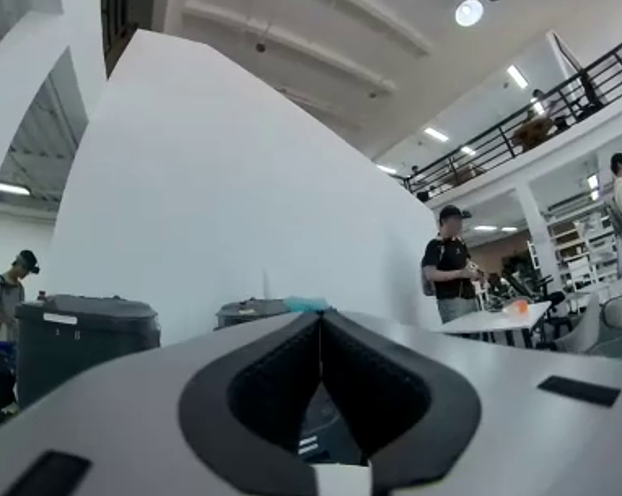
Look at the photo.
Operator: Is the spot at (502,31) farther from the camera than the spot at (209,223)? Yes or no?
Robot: Yes.
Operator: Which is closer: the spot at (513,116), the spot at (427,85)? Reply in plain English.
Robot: The spot at (513,116) is closest.
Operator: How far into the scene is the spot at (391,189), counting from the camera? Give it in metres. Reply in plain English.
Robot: Roughly 2.91m from the viewpoint.
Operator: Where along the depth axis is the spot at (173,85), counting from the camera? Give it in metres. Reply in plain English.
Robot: I'd estimate 1.72m.
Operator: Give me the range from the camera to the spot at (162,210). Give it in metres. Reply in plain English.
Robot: The spot at (162,210) sits about 1.56m away.
